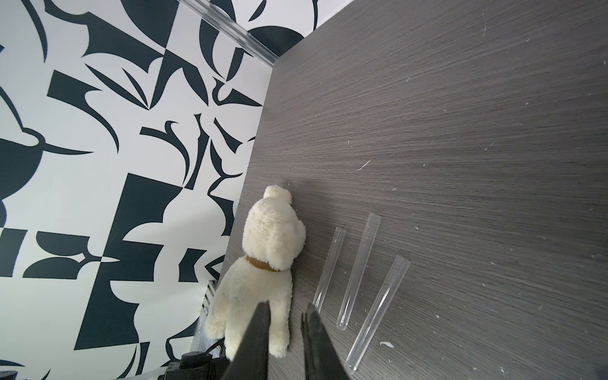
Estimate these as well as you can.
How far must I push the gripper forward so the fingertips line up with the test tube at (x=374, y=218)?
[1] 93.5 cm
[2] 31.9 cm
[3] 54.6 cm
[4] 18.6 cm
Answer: [4] 18.6 cm
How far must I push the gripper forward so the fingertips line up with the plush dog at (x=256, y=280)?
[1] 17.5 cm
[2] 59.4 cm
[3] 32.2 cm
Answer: [1] 17.5 cm
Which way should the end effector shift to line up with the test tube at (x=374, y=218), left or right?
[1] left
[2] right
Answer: [2] right
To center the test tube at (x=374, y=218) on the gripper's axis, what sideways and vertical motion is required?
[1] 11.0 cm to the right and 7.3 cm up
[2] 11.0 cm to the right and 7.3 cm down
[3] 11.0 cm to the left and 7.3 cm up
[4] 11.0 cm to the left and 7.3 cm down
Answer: [2] 11.0 cm to the right and 7.3 cm down
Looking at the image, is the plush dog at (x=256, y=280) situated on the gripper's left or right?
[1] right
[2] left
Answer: [2] left
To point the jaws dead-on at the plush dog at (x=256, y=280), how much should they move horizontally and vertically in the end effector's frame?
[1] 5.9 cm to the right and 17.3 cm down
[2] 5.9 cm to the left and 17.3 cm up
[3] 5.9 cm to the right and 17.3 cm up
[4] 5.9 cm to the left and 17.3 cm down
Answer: [4] 5.9 cm to the left and 17.3 cm down
